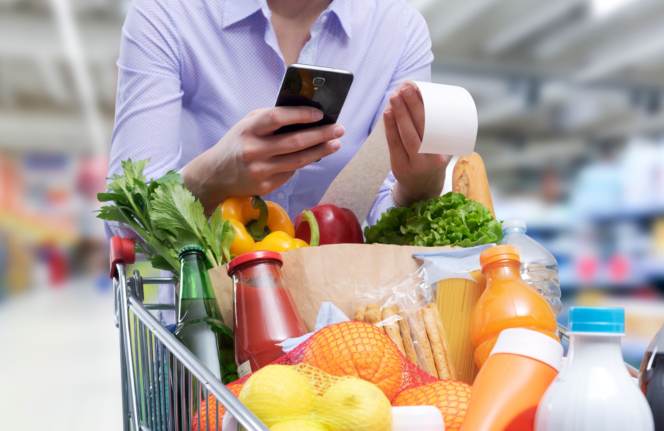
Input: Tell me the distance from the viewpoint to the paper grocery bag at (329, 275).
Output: 0.949 meters
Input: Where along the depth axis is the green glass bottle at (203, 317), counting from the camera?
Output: 0.916 meters
